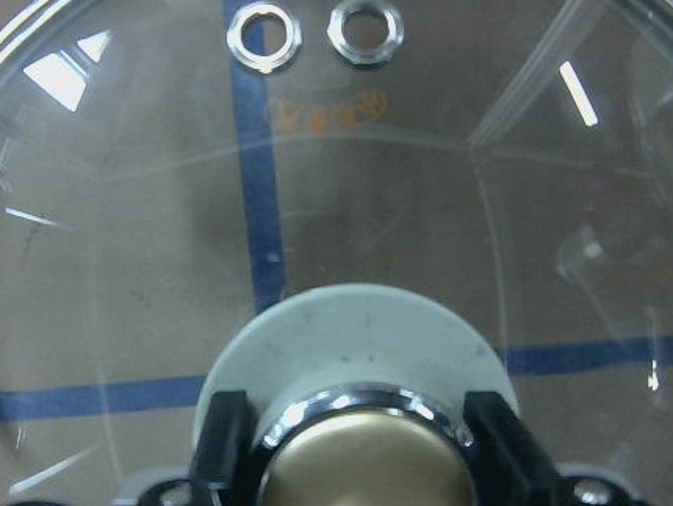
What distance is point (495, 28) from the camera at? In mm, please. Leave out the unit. 192
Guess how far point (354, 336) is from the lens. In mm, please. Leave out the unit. 143
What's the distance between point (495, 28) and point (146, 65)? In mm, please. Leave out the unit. 91
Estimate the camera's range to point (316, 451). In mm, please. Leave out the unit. 123
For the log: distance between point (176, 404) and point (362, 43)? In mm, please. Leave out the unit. 116
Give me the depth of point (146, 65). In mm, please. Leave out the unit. 191
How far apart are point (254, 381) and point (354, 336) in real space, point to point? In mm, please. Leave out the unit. 22
